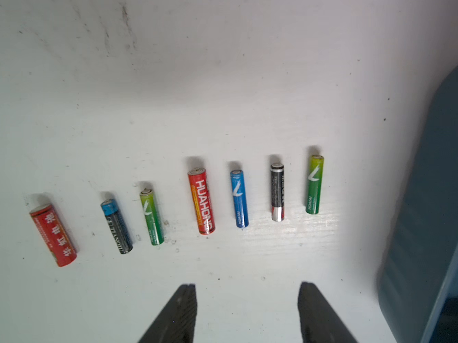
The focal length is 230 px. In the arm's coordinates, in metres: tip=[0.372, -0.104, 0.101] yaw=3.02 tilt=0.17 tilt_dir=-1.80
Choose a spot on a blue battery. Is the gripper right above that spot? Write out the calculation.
Blue battery: at (237, 174)
Where the gripper would land: (247, 200)
Gap right in the picture ≈ -0.009 m
Gap up in the picture ≈ 0.020 m
Picture right, in the arm's axes = (cos(yaw), sin(yaw)) = (cos(3.02), sin(3.02)) = (-0.993, 0.121)
Picture up, in the arm's axes = (-sin(yaw), cos(yaw)) = (-0.121, -0.993)
Move = gap right · picture right + gap up · picture up = -0.009 · (-0.993, 0.121) + 0.020 · (-0.121, -0.993) = (0.007, -0.021) m
New position = tip + move = (0.372, -0.104) + (0.007, -0.021) = (0.379, -0.125) m
Length of the move = √(0.007² + (-0.021)²) = 0.022 m
Lined up (within 0.02 m)? 0.022 ≥ 0.02, so no
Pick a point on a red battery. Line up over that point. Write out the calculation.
Red battery: at (44, 216)
Where the gripper would land: (247, 200)
Gap right in the picture ≈ -0.156 m
Gap up in the picture ≈ -0.010 m
Picture right, in the arm's axes = (cos(yaw), sin(yaw)) = (cos(3.02), sin(3.02)) = (-0.993, 0.121)
Picture up, in the arm's axes = (-sin(yaw), cos(yaw)) = (-0.121, -0.993)
Move = gap right · picture right + gap up · picture up = -0.156 · (-0.993, 0.121) + (-0.010) · (-0.121, -0.993) = (0.156, -0.009) m
New position = tip + move = (0.372, -0.104) + (0.156, -0.009) = (0.528, -0.113) m
Length of the move = √(0.156² + (-0.009)²) = 0.156 m
Lined up to begin with (within 0.02 m)? 0.156 ≥ 0.02, so no
